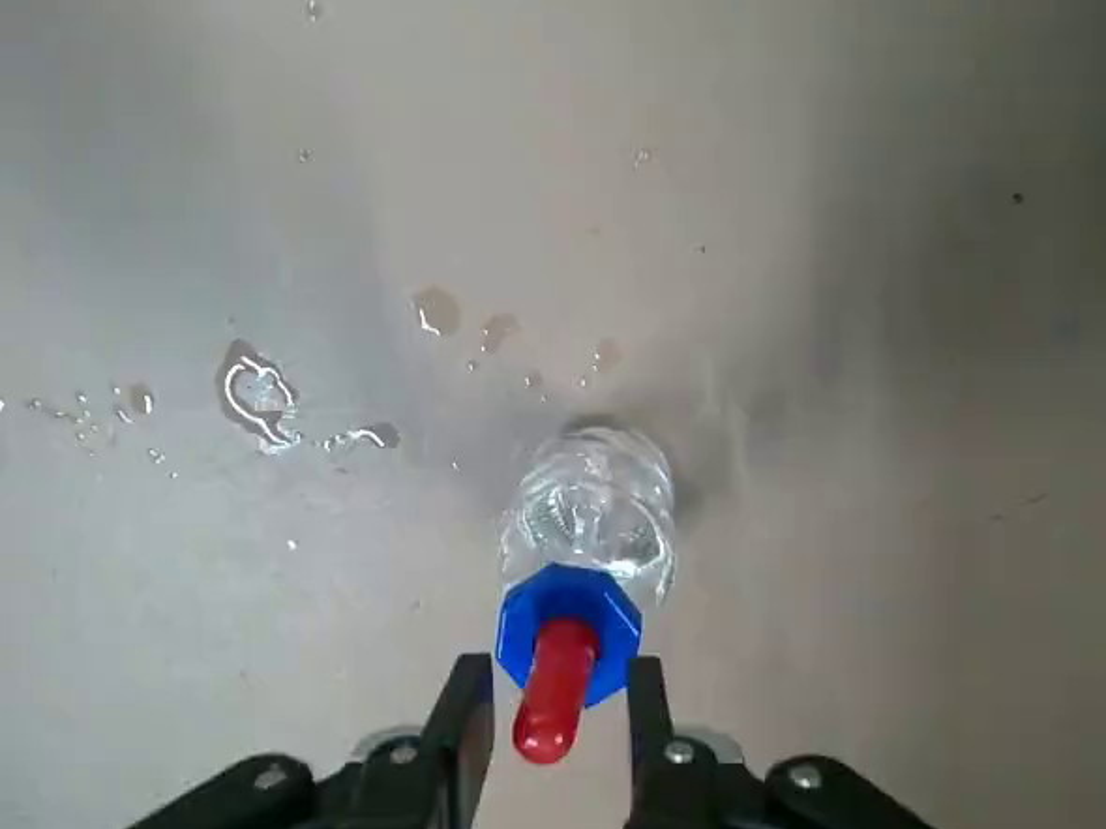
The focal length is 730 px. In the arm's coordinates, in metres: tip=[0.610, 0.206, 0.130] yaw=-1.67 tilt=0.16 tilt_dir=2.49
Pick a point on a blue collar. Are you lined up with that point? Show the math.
Blue collar: at (612, 616)
Going straight down, the gripper lands at: (562, 690)
Error right in the picture ≈ 0.008 m
Error up in the picture ≈ 0.007 m
Picture right, in the arm's axes = (cos(yaw), sin(yaw)) = (cos(-1.67), sin(-1.67)) = (-0.099, -0.995)
Picture up, in the arm's axes = (-sin(yaw), cos(yaw)) = (0.995, -0.099)
Move = error right * picture right + error up * picture up = 0.008 * (-0.099, -0.995) + 0.007 * (0.995, -0.099) = (0.006, -0.009) m
Goal = tip + move = (0.610, 0.206) + (0.006, -0.009) = (0.616, 0.197) m
Length of the move = sqrt(0.006^2 + (-0.009)^2) = 0.011 m
Lined up (within 0.02 m)? 0.011 < 0.02, so yes
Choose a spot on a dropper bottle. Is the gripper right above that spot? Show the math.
Dropper bottle: at (591, 509)
Going straight down, the gripper lands at: (562, 690)
Error right in the picture ≈ 0.000 m
Error up in the picture ≈ 0.019 m
Picture right, in the arm's axes = (cos(yaw), sin(yaw)) = (cos(-1.67), sin(-1.67)) = (-0.099, -0.995)
Picture up, in the arm's axes = (-sin(yaw), cos(yaw)) = (0.995, -0.099)
Move = error right * picture right + error up * picture up = 0.000 * (-0.099, -0.995) + 0.019 * (0.995, -0.099) = (0.019, -0.002) m
Goal = tip + move = (0.610, 0.206) + (0.019, -0.002) = (0.629, 0.204) m
Length of the move = sqrt(0.019^2 + (-0.002)^2) = 0.019 m
Lined up (within 0.02 m)? 0.019 < 0.02, so yes
